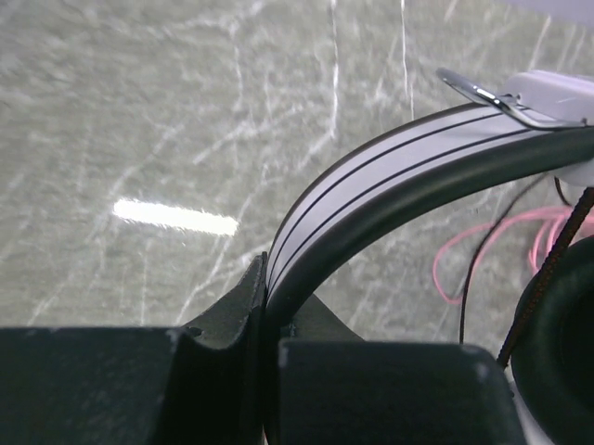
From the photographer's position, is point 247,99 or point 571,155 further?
point 247,99

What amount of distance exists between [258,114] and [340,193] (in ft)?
1.293

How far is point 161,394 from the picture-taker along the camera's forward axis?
0.110 feet

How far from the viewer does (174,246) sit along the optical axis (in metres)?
0.420

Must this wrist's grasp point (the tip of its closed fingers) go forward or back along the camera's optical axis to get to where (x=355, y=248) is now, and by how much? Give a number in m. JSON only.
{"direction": "back", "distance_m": 0.072}

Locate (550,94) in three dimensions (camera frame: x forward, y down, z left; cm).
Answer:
(7.8, -2.9, -5.6)

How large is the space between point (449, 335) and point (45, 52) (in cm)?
60.0

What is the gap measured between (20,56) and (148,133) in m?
0.166

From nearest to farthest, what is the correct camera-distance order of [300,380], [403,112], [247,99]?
[300,380] < [247,99] < [403,112]

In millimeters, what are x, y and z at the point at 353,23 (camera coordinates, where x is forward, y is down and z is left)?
(491, -274, -78)

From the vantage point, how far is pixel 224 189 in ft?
1.433

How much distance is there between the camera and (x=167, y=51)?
44.3cm

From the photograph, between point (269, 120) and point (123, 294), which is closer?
point (123, 294)

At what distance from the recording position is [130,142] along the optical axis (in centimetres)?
42.4

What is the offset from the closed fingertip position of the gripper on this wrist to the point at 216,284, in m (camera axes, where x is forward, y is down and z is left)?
(0.274, 0.051, 0.086)

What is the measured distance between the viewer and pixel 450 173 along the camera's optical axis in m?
0.069

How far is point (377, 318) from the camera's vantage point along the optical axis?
0.451 meters

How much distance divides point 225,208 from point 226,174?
4.1cm

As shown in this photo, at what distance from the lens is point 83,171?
1.350ft

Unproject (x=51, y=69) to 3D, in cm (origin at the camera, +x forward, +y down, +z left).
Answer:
(41.8, -18.0, 28.4)

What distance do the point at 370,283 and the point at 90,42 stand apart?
448 millimetres

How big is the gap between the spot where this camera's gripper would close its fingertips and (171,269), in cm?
30.2

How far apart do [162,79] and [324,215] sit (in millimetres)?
428

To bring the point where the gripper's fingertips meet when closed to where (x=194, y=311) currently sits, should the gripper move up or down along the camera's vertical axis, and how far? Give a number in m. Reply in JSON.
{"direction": "down", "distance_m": 0.082}

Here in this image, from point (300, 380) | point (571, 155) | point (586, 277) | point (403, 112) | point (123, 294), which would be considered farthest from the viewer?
point (403, 112)

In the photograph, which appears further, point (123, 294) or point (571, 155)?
point (123, 294)

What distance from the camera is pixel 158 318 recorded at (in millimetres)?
408
